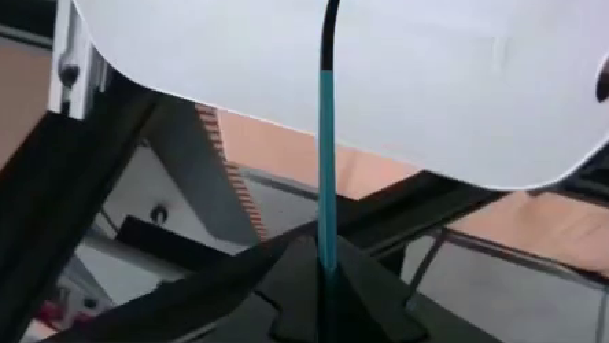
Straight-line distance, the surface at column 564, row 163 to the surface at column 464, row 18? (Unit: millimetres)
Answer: Just about 84 millimetres.
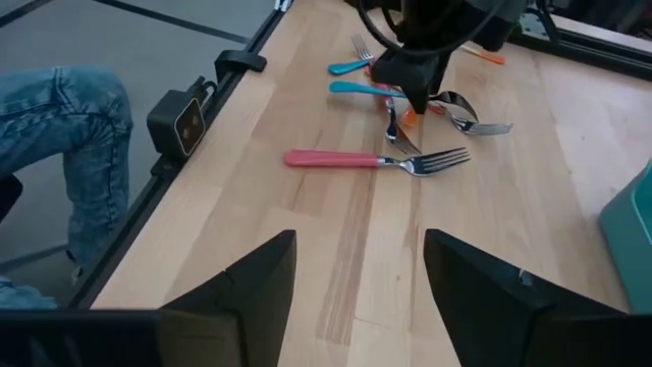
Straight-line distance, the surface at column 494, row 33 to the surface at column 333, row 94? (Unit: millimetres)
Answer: Just about 186 millimetres.
